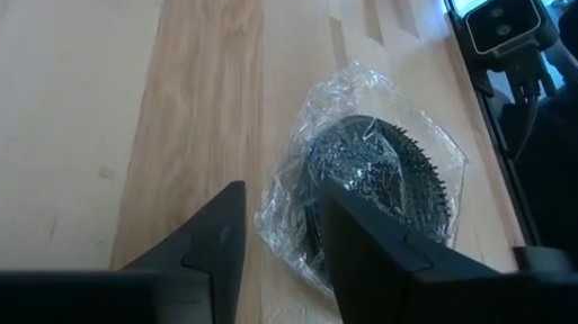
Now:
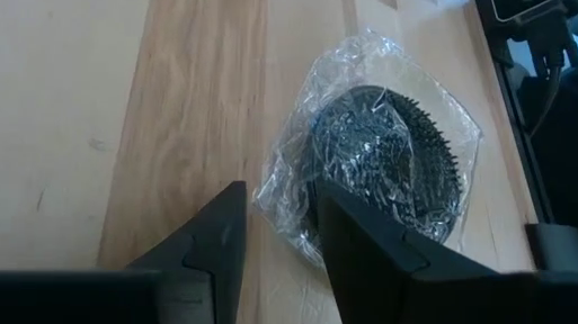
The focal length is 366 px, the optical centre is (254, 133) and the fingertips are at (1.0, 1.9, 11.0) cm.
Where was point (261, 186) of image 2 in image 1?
[262, 210]
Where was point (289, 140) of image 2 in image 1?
[286, 166]
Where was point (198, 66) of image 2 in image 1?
[201, 99]
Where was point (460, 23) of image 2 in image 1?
[442, 55]
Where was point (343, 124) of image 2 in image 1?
[336, 151]
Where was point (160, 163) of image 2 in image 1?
[166, 191]
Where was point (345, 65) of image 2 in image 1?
[337, 96]
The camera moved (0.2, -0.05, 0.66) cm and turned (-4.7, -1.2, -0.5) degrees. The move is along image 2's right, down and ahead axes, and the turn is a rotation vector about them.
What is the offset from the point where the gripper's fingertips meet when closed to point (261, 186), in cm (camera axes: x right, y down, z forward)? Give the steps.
Match in image 1: (262, 210)
Lens distortion: small
Corrected for the turn = (262, 210) rotated by (4.7, 1.2, 0.5) degrees = (269, 179)
Shift in x = 269 - 261 = 8 px, too small to triangulate
Estimated depth ~ 10.6 cm
Right of the camera = (x - centre x) * depth / focal length = (261 - 254) * 10.6 / 366 = 0.2 cm
Down from the camera = (y - centre y) * depth / focal length = (186 - 133) * 10.6 / 366 = 1.5 cm
From the fingertips = (right, down, depth) - fingertips = (0.2, 1.5, 10.6) - (1.0, 1.9, 11.0) = (-0.8, -0.4, -0.4) cm
Would closing now pinch that exact spot? yes
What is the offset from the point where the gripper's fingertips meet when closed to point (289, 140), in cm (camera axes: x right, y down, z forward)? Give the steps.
Match in image 1: (286, 166)
Lens distortion: small
Corrected for the turn = (286, 166) rotated by (4.7, 1.2, 0.5) degrees = (293, 136)
Shift in x = 293 - 289 = 4 px, too small to triangulate
Estimated depth ~ 11.6 cm
Right of the camera = (x - centre x) * depth / focal length = (289 - 254) * 11.6 / 366 = 1.1 cm
Down from the camera = (y - centre y) * depth / focal length = (140 - 133) * 11.6 / 366 = 0.2 cm
From the fingertips = (right, down, depth) - fingertips = (1.1, 0.2, 11.6) - (1.0, 1.9, 11.0) = (0.1, -1.7, 0.6) cm
Would closing now pinch that exact spot? maybe
